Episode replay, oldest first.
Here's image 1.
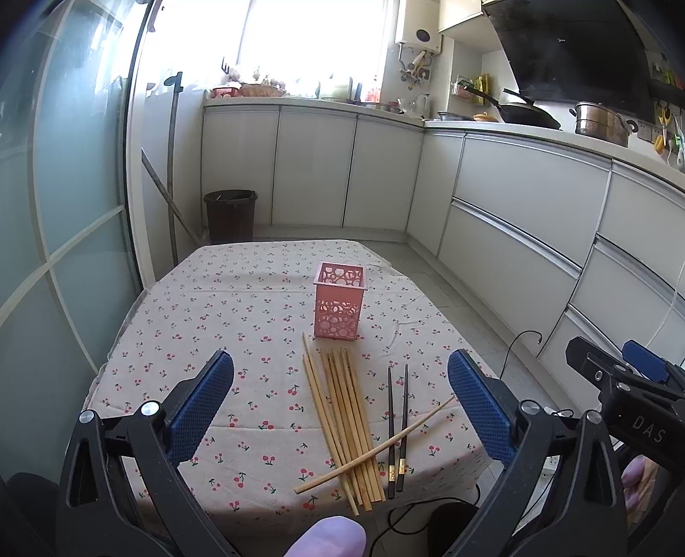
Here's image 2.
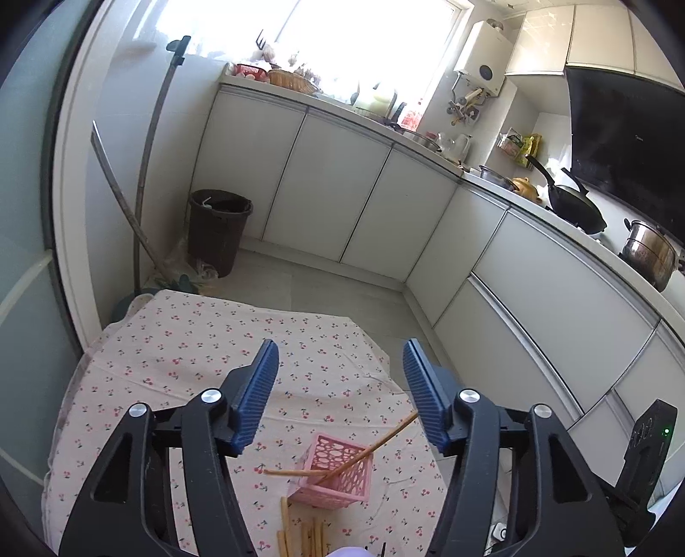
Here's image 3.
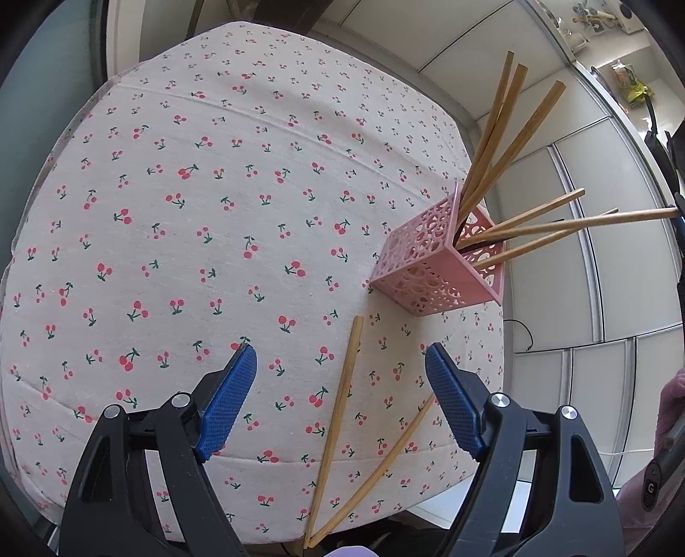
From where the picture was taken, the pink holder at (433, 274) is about 7.8 inches away.
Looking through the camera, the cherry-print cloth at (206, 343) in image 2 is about 16.5 inches away.
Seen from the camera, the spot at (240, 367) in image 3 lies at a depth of 3.8 inches.
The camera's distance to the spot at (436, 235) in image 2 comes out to 50.6 inches.
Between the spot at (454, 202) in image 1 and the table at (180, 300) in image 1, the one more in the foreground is the table at (180, 300) in image 1.
